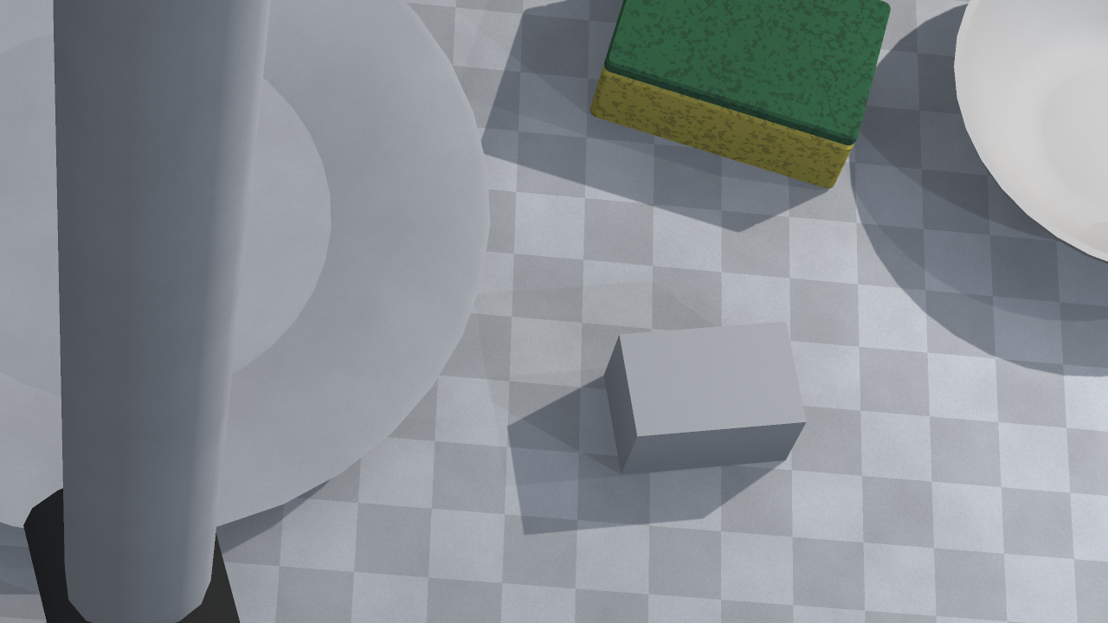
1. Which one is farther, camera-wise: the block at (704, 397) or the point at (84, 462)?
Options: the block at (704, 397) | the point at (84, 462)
the block at (704, 397)
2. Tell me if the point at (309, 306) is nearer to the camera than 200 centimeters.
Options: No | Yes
Yes
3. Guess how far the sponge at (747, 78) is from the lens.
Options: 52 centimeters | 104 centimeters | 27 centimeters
104 centimeters
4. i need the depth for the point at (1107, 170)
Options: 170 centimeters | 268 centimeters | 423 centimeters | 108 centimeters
108 centimeters
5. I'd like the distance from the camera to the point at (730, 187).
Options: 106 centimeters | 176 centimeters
106 centimeters
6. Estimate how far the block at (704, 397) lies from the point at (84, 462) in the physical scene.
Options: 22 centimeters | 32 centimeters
32 centimeters
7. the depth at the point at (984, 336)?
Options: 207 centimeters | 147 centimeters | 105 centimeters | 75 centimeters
105 centimeters
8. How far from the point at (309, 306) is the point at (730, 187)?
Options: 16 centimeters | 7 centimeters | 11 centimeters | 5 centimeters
16 centimeters
